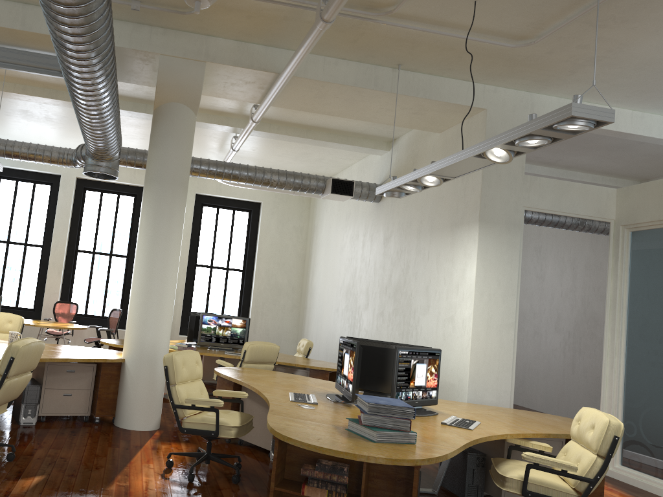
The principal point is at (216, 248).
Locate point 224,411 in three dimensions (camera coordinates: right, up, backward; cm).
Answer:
(7, -148, -522)

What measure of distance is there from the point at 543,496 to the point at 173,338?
9605 millimetres

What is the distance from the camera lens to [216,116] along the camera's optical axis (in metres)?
9.15

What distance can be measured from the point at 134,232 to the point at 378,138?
611 cm

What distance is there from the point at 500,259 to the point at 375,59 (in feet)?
9.04

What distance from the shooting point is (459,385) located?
6.73m

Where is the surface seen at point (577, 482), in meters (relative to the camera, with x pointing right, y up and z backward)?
(2.46, -1.59, -3.91)

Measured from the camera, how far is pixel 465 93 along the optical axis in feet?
22.5

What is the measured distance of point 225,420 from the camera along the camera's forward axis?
15.6ft

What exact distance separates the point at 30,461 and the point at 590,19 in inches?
249

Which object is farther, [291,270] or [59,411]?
[291,270]

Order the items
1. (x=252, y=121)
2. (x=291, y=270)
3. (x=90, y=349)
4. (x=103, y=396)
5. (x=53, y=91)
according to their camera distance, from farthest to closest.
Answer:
(x=291, y=270) → (x=53, y=91) → (x=252, y=121) → (x=90, y=349) → (x=103, y=396)

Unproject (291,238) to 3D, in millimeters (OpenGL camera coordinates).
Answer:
(1768, 237, -13555)

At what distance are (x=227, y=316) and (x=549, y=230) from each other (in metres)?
7.71

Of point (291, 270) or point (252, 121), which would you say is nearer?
point (252, 121)

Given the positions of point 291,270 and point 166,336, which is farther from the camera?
point 291,270

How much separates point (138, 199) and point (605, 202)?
9.10 m

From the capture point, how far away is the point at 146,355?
635 cm

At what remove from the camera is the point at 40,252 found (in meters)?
18.7

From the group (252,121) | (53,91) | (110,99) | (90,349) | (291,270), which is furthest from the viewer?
(291,270)

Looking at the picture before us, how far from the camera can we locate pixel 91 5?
12.9ft

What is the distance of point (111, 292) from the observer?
19649 millimetres

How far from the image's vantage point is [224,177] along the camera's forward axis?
9273 millimetres
